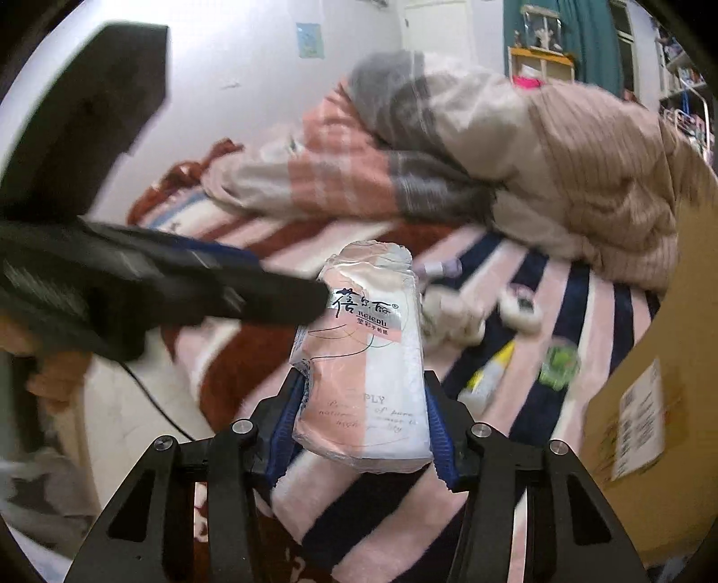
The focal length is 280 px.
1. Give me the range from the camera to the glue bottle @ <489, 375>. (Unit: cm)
18.3 cm.
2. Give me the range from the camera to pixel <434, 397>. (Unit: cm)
9.7 cm.
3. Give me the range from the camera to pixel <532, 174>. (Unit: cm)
26.8 cm.
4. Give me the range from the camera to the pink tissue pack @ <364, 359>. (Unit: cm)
10.8 cm.
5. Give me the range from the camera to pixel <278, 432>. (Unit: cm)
7.8 cm.
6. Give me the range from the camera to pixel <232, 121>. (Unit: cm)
165.8 cm.
